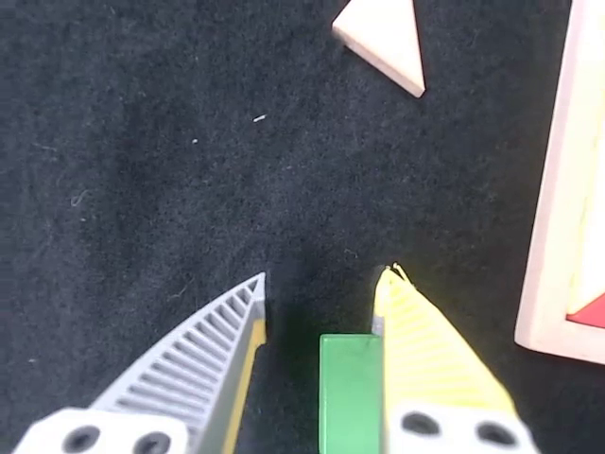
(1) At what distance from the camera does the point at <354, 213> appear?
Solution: ~5.3 inches
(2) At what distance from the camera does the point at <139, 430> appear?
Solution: ~2.8 inches
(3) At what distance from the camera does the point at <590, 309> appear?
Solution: ~5.2 inches
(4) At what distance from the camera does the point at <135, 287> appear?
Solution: ~5.3 inches
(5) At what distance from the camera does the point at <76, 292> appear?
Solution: ~5.3 inches
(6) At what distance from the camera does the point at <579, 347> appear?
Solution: ~5.2 inches
